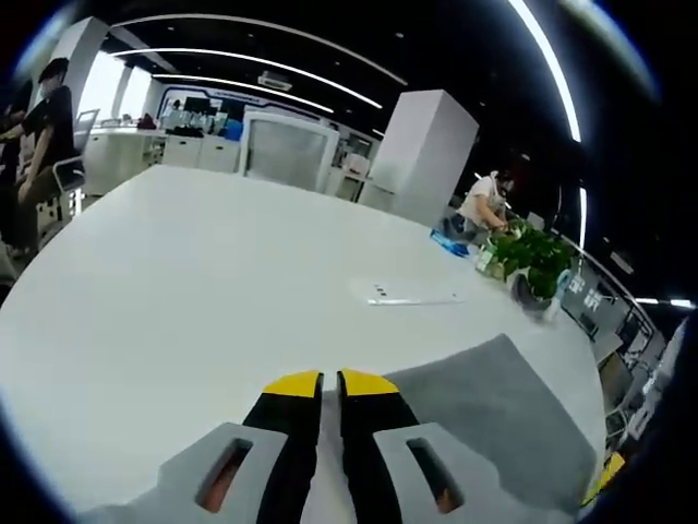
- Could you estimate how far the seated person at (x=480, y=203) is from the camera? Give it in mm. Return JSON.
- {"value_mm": 1367}
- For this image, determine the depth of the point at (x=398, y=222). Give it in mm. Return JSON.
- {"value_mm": 907}
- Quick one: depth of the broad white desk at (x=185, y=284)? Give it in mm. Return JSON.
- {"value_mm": 196}
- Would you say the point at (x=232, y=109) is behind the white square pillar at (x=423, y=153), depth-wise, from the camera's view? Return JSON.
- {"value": true}
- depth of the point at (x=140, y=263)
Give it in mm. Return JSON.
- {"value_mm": 185}
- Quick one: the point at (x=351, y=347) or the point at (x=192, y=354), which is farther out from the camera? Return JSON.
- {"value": "point at (x=351, y=347)"}
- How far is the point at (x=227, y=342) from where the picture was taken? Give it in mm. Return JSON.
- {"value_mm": 163}
